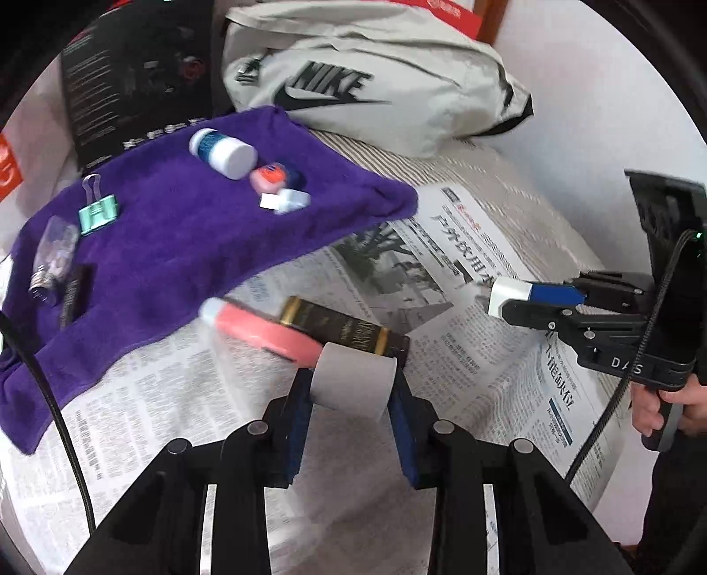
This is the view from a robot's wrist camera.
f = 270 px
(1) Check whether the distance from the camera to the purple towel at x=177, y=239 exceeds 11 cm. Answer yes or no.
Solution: Yes
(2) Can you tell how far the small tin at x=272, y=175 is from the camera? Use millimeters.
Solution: Somewhere near 198 mm.
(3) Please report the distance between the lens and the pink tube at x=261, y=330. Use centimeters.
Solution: 14.5 cm or so.
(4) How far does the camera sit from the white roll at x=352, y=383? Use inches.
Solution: 4.2 in.
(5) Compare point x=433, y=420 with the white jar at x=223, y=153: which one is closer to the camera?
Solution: It looks like point x=433, y=420 is nearer.
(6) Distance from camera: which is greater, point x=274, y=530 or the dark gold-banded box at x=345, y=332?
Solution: The dark gold-banded box at x=345, y=332.
